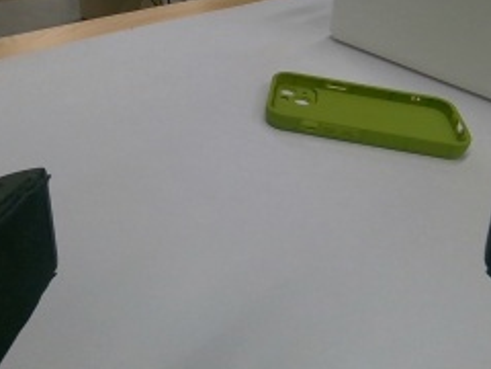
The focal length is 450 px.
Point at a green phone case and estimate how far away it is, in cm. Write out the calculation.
Pixel: (412, 121)
Endpoints: (269, 98), (467, 132)
Apparent size = sqrt((467 - 269)**2 + (132 - 98)**2) = 201 px
Physical size ~ 15.3 cm
Depth = focal length * physical size / apparent size = 450 * 15.3 / 201 = 34.3 cm
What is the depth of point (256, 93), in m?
0.380
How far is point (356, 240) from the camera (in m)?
0.246
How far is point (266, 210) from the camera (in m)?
0.261
